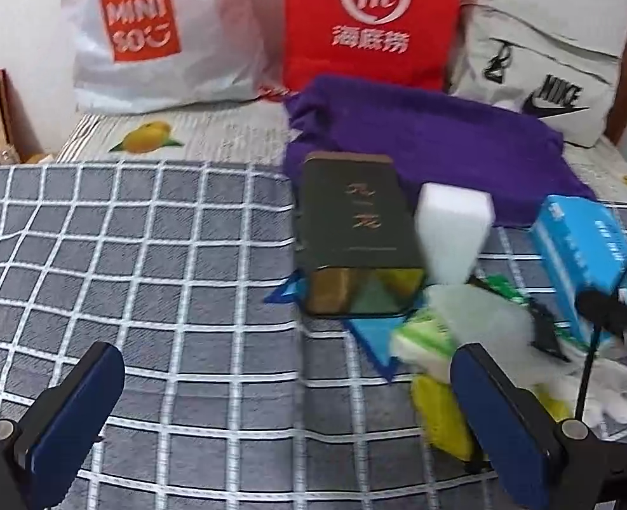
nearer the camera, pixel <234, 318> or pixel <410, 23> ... Pixel <234, 318>.
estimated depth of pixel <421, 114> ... 48.8 centimetres.
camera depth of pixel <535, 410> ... 7.5 centimetres.
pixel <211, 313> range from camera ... 27.4 centimetres.
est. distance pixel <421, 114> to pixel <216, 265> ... 35.0 centimetres.
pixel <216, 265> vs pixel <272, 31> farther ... Pixel <272, 31>.
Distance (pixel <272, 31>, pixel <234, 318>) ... 49.0 centimetres.
